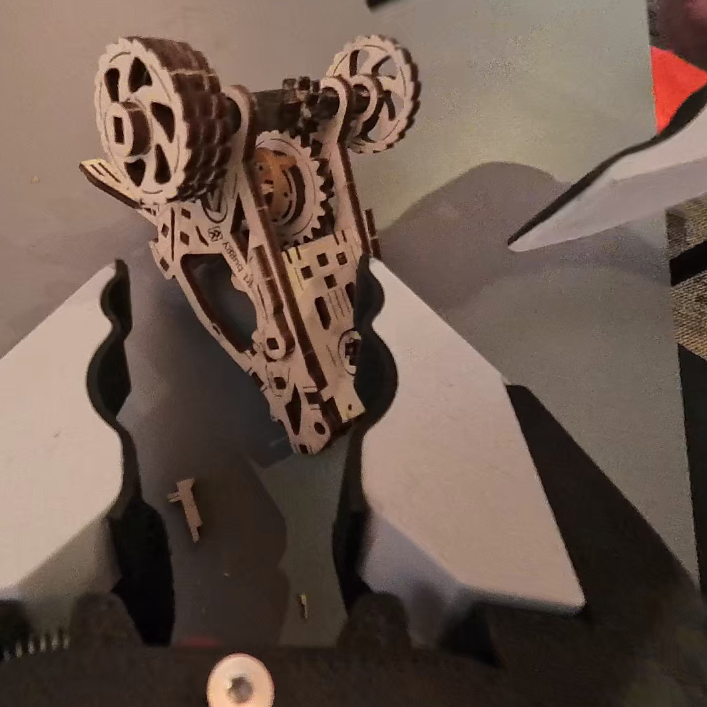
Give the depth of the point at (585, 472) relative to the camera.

85 mm

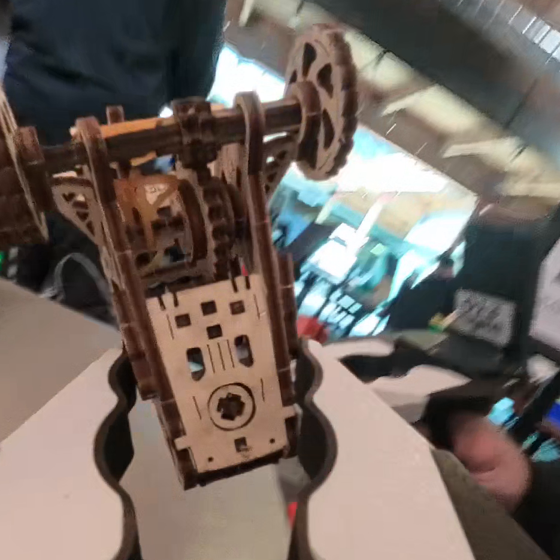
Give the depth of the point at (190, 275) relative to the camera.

127 mm

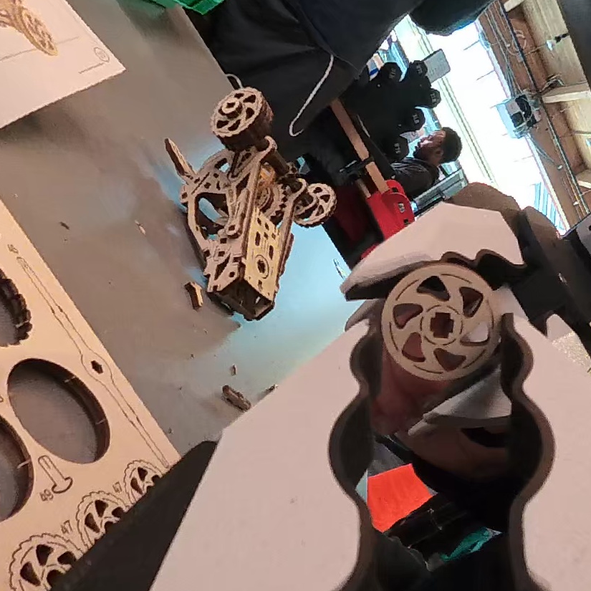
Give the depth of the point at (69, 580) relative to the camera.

76 mm

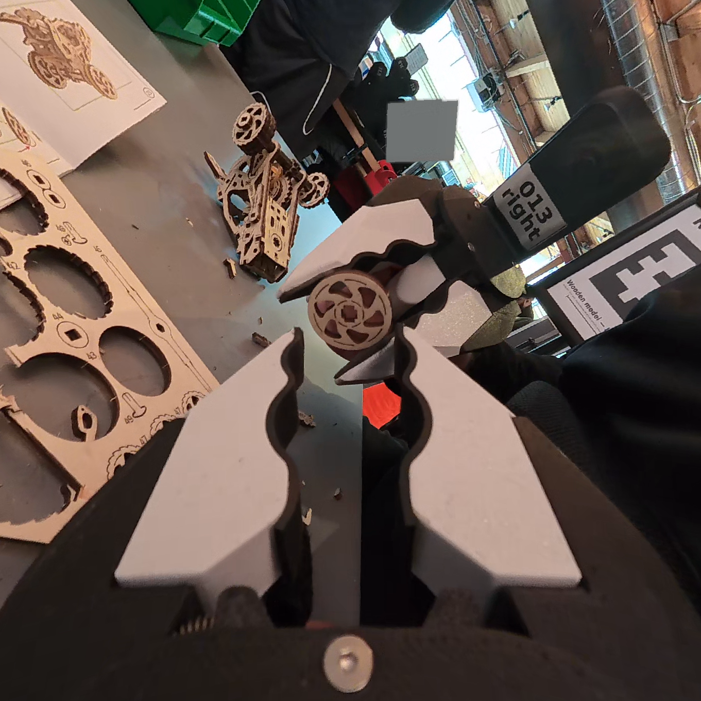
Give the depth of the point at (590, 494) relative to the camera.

73 mm

